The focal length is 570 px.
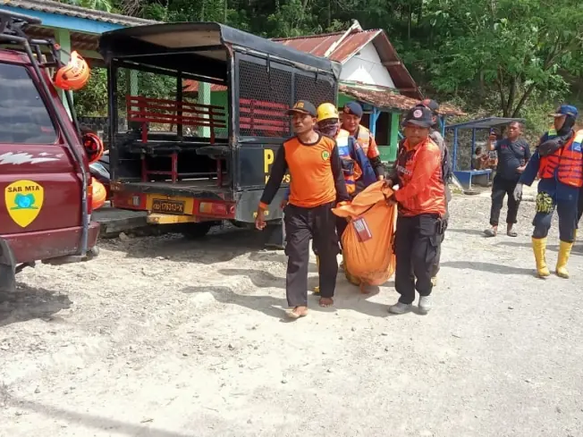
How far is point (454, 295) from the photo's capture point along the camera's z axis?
18.2ft

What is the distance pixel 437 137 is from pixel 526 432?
9.91 ft

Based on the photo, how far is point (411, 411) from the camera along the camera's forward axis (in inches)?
127

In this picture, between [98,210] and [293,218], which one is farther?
[98,210]

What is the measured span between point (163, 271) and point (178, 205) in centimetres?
79

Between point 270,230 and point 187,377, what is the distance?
4.03 metres

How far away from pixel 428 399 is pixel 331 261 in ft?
5.76

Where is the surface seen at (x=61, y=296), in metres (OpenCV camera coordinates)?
(-1.96, 0.66, 4.86)

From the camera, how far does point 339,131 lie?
554 centimetres

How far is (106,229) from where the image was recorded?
282 inches

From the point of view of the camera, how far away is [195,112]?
25.8ft

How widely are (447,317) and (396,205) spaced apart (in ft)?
3.53

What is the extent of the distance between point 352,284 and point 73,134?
2957 millimetres

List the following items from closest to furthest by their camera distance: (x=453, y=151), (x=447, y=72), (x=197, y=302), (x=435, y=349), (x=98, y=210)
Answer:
(x=435, y=349) < (x=197, y=302) < (x=98, y=210) < (x=453, y=151) < (x=447, y=72)

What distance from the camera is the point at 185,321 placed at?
456 cm

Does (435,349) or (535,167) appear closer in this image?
(435,349)

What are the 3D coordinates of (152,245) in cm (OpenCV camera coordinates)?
(-177, 34, 730)

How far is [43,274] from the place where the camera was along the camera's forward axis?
5.43 metres

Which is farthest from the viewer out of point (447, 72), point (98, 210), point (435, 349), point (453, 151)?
point (447, 72)

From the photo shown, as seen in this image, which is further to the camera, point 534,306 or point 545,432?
point 534,306

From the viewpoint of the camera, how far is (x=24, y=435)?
288cm

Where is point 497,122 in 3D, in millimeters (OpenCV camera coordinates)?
(6096, -2830, 16913)

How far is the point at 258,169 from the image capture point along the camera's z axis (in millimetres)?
6387
